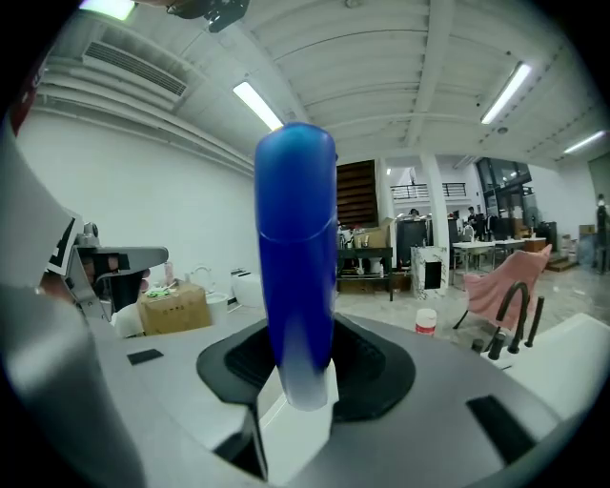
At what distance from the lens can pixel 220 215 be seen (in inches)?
89.90

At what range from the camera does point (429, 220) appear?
2460 millimetres

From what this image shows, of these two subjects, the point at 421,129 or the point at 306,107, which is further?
the point at 421,129

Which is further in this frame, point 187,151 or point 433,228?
point 433,228

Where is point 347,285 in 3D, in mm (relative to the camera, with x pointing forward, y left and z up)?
(2699, -808, -888)

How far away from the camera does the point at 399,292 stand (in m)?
2.265

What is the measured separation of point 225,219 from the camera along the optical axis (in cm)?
237.4

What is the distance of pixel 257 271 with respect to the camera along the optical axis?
3101 millimetres

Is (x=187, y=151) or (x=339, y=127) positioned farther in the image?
(x=339, y=127)

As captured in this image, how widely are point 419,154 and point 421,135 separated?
395mm

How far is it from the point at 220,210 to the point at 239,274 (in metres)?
1.212

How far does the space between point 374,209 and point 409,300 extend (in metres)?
2.959

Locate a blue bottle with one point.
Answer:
(295,238)

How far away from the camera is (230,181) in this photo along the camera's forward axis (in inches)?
97.18

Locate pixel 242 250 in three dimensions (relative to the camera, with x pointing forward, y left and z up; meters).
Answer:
(2.735, 1.278, -0.196)

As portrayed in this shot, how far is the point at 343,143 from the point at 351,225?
2.575m

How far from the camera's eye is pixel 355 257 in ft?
7.194

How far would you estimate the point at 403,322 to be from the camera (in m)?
1.387
